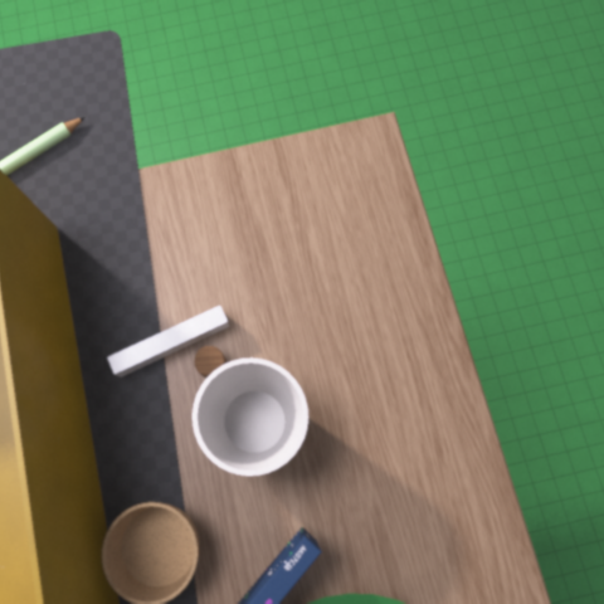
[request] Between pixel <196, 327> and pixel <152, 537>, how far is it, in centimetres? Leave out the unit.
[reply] 16.6
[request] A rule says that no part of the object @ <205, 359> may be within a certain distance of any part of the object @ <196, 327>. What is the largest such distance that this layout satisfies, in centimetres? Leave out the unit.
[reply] 1.1
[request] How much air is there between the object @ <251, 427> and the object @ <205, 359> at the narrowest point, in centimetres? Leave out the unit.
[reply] 1.5
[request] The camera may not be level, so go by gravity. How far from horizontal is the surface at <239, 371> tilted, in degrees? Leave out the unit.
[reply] 82
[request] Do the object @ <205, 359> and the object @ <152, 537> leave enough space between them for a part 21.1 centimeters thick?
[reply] Nope
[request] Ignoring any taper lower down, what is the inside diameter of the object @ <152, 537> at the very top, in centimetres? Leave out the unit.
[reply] 6.4
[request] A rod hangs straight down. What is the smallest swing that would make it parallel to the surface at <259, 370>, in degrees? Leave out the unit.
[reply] 9
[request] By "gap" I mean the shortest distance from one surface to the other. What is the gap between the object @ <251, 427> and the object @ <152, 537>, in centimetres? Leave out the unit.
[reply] 5.2
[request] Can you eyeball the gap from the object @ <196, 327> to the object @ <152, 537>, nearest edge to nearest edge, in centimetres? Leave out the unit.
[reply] 10.3
